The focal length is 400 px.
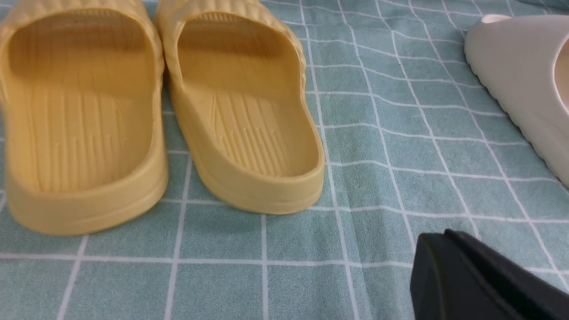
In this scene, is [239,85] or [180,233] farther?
[239,85]

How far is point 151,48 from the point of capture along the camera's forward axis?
258mm

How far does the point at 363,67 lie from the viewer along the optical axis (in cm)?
37.8

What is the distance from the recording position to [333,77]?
1.175 ft

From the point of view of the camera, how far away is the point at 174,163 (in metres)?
0.261

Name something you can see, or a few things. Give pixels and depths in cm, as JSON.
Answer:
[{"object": "yellow slides", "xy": [156, 111], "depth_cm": 24.7}]

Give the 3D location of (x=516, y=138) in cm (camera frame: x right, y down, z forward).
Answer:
(19.7, -2.3, 34.6)

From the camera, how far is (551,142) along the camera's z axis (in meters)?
0.319

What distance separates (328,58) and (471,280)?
12.38 inches

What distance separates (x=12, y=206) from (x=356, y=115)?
0.782ft

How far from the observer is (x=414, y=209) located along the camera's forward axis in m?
0.270

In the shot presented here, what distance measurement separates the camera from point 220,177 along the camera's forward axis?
230mm

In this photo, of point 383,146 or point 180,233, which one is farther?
point 383,146

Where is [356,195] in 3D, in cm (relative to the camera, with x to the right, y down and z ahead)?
(4.7, 2.1, 26.9)

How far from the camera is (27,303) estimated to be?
18.9 cm

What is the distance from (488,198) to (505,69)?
14.4cm

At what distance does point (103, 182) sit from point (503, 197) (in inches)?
10.59
